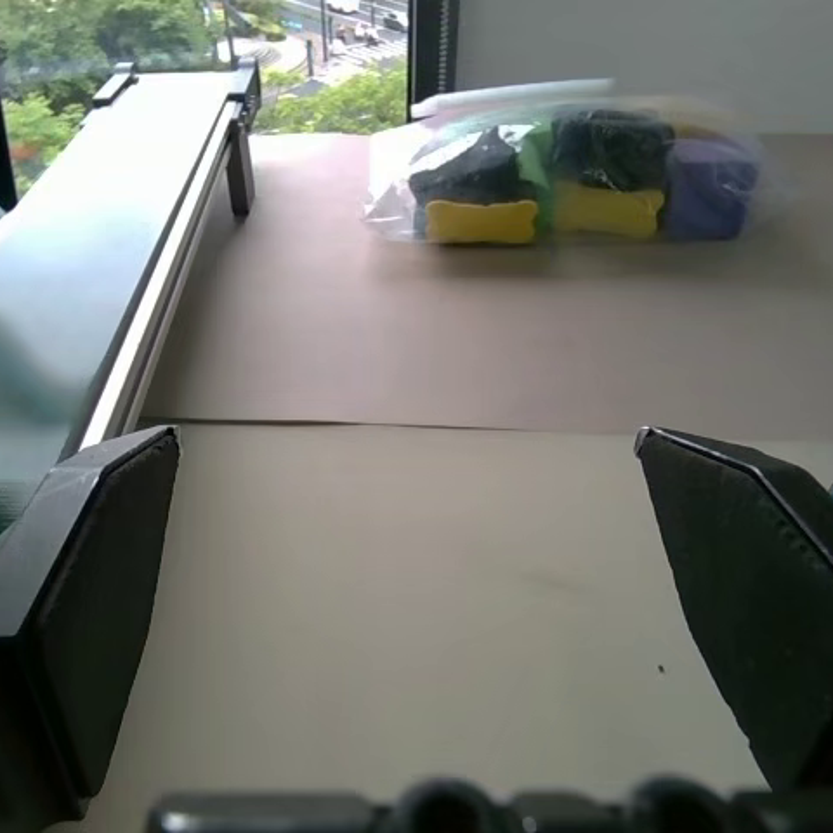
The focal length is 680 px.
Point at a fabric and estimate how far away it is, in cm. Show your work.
Location: (585, 209)
Edge pixels: (553, 205), (657, 215)
Apparent size = sqrt((657 - 553)**2 + (215 - 205)**2) = 104 px
Real size ~ 6.1 cm
Distance from the camera = focal length * real size / apparent size = 680 * 6.1 / 104 = 39.9 cm
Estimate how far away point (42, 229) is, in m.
0.328
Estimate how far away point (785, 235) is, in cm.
40.9
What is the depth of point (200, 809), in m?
0.048
